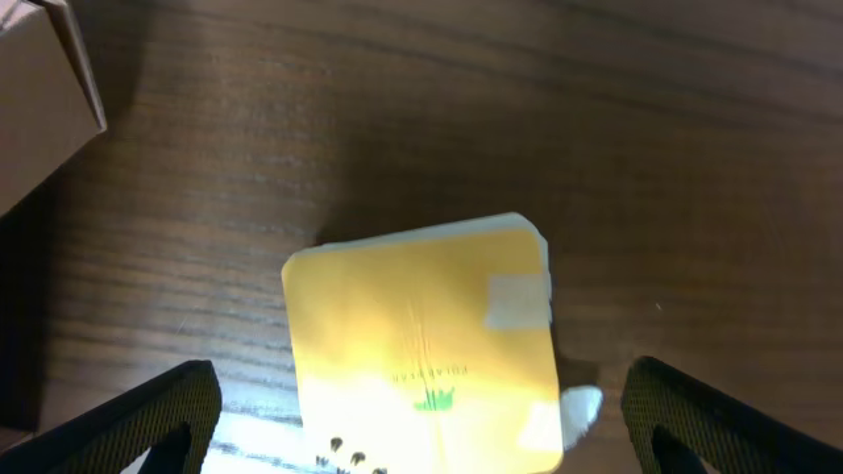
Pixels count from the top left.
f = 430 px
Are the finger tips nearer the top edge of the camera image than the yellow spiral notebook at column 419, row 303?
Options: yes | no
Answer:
no
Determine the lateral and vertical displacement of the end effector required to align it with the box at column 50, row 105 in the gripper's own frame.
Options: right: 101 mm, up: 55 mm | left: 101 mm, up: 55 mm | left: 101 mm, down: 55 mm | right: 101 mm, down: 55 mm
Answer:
left: 101 mm, up: 55 mm
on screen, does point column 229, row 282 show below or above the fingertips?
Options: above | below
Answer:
above
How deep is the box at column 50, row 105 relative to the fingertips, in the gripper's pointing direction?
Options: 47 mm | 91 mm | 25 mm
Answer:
47 mm
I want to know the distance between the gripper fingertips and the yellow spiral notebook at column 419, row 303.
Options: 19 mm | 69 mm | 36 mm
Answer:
36 mm
